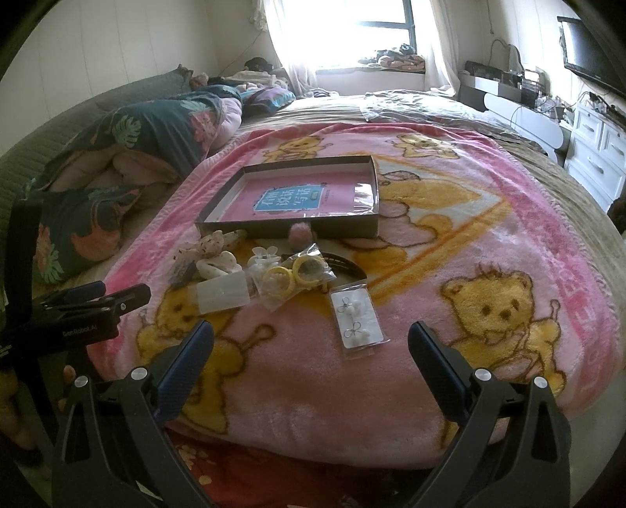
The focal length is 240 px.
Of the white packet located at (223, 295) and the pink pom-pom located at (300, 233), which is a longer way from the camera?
pink pom-pom
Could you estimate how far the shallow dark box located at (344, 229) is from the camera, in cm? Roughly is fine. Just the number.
33
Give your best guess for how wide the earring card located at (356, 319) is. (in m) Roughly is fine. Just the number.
0.04
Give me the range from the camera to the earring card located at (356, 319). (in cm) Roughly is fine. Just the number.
23
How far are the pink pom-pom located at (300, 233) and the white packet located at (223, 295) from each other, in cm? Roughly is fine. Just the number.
13
